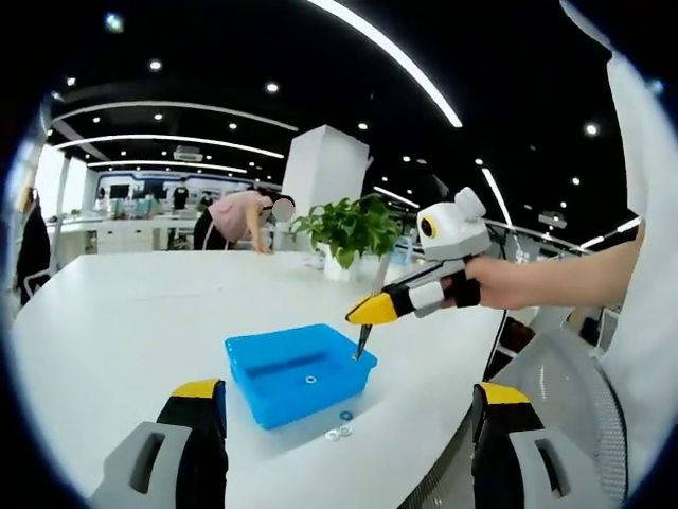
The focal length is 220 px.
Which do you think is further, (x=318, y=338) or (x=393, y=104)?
(x=393, y=104)

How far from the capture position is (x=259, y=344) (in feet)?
0.919

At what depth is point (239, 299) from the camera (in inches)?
19.84

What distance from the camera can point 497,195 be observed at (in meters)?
3.849

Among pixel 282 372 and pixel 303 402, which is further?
pixel 282 372

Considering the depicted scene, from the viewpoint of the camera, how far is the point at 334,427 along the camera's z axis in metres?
0.213

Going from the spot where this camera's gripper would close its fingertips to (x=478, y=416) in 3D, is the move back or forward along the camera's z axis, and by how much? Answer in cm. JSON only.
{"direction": "back", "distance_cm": 4.4}

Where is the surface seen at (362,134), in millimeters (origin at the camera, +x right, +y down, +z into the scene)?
(189, -2380, 3197)

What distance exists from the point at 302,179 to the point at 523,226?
5162mm

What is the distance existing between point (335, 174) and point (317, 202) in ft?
1.747

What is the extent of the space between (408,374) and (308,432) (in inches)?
7.90

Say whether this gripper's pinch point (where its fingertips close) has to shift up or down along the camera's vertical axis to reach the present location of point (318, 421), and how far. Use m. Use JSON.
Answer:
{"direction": "down", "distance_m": 0.110}

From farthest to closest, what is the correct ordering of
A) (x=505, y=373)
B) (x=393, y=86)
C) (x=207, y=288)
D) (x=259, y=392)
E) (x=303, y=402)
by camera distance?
(x=393, y=86) > (x=207, y=288) > (x=505, y=373) > (x=259, y=392) > (x=303, y=402)

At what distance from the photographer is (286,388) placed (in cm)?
25.7

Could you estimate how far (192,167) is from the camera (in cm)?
369.1

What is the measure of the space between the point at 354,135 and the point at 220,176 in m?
3.304

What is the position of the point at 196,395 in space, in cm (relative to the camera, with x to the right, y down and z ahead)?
(-6.9, 5.2, 7.1)

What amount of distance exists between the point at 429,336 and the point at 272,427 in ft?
1.341

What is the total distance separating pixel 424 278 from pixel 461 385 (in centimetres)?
23.8

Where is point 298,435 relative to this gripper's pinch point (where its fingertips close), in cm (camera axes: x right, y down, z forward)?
(-6.1, 11.2, 7.5)

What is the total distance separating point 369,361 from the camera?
28.1 centimetres

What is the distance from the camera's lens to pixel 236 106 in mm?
2457

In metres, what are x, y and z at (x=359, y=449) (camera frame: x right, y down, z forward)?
(0.009, 0.184, 0.186)

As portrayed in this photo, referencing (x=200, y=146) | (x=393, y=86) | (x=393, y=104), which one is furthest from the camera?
(x=200, y=146)

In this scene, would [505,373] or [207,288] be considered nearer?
[505,373]

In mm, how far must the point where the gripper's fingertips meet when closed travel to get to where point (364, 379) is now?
183

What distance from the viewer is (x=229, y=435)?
162mm
